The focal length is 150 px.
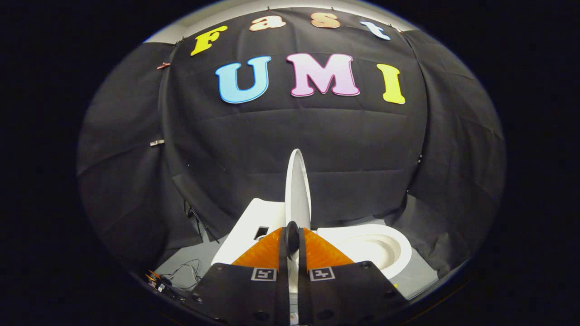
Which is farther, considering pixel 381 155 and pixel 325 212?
pixel 325 212

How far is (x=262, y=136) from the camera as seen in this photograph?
785 mm

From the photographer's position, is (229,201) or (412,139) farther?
(229,201)

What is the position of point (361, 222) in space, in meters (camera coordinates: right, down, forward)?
(0.629, 0.620, 1.152)

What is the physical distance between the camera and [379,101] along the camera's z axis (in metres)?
0.662

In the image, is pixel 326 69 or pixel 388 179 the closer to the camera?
pixel 326 69

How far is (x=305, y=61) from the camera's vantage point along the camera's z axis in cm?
59.5

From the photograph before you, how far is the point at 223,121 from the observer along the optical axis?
744 millimetres

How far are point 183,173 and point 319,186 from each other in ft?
3.323

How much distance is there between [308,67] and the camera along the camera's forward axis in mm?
611

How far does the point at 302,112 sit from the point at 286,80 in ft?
0.742

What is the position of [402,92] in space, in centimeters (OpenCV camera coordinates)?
(68.9, -53.1, 61.2)

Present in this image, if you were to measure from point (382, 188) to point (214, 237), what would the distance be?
1.669m

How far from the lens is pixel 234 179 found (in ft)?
3.017

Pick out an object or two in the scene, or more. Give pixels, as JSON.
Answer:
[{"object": "upright toilet lid", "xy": [297, 190]}]

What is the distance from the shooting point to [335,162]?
33.05 inches

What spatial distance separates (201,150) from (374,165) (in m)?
1.146

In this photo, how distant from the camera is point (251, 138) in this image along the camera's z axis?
2.594ft
